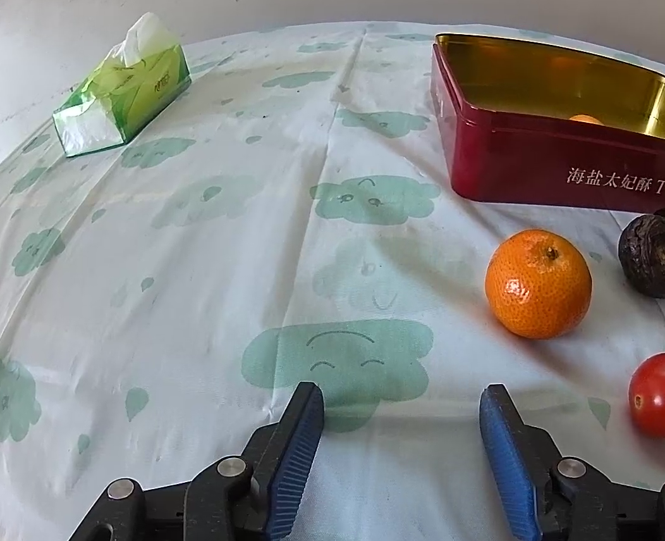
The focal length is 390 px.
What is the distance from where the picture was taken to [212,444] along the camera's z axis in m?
0.121

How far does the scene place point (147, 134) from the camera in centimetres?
30.9

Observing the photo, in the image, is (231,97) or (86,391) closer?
(86,391)

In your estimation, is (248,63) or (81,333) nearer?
(81,333)

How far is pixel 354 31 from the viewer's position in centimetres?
48.1

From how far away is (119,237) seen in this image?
20.9cm

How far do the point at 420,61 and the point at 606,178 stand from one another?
0.269 metres

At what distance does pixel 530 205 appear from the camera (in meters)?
0.186

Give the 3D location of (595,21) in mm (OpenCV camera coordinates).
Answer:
(462, -485, 494)

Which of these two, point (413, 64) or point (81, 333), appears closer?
point (81, 333)

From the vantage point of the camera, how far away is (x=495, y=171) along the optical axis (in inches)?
6.99

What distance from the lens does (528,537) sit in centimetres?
5.8

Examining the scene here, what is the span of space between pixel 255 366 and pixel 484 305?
0.301 ft

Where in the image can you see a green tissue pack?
[123,100]

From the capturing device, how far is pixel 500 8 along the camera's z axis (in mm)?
537

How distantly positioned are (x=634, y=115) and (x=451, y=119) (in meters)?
0.241

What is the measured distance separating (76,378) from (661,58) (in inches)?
38.14

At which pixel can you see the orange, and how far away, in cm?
(538, 284), 11.6 cm

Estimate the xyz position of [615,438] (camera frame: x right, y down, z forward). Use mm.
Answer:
(95, 58, 98)
